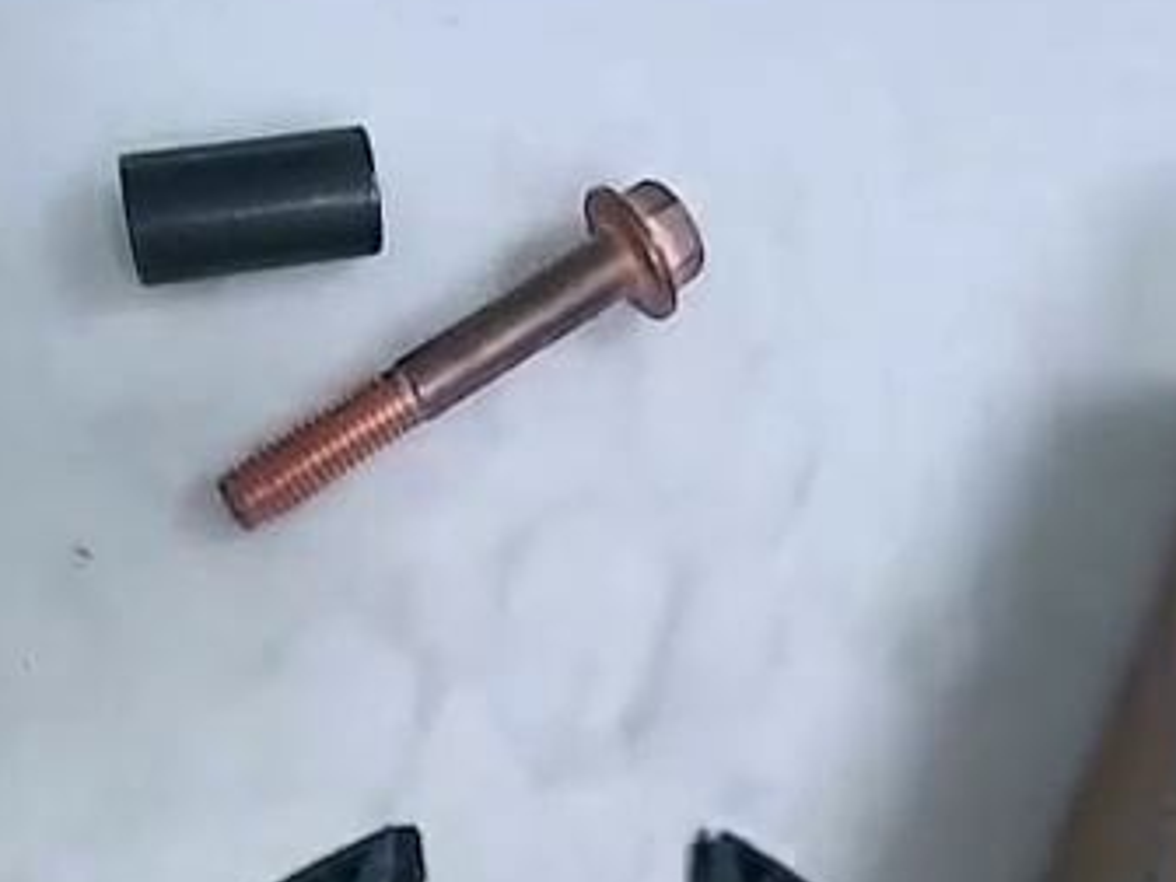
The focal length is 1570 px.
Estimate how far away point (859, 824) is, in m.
0.22
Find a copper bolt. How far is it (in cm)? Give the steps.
Pixel: (638, 253)
Opposite edges: (304, 503), (684, 211)
Size in the image = sqrt((684 - 304)^2 + (503 - 211)^2) = 479 px
Physical size ≈ 6.5 cm
Distance = focal length * physical size / size in the image = 1570 * 6.5 / 479 = 21.3 cm
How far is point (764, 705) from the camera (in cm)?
22.2
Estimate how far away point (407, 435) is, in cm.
22.3
